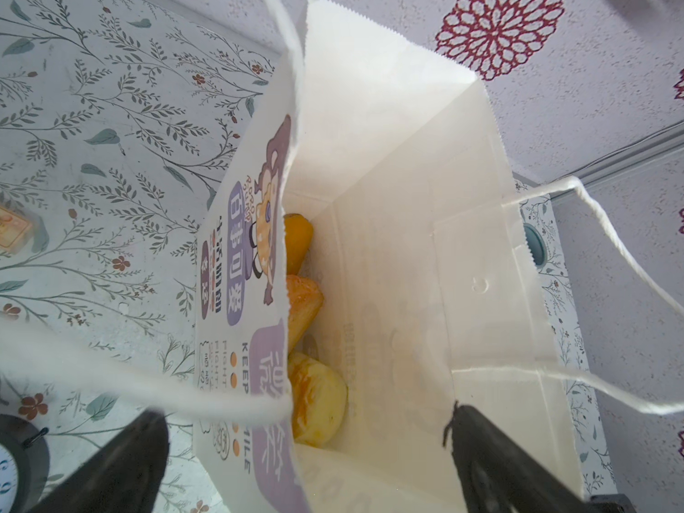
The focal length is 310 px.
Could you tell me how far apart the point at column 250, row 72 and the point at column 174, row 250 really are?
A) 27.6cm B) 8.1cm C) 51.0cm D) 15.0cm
A
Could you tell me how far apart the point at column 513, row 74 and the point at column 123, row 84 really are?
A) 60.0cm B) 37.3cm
A
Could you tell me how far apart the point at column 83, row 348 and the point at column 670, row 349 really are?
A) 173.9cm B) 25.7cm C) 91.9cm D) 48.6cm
C
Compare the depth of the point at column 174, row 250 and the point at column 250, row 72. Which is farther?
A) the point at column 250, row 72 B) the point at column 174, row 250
A
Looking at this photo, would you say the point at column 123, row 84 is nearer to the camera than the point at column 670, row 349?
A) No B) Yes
B
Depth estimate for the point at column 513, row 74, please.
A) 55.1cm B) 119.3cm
A
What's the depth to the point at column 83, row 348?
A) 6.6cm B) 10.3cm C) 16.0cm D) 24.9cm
D
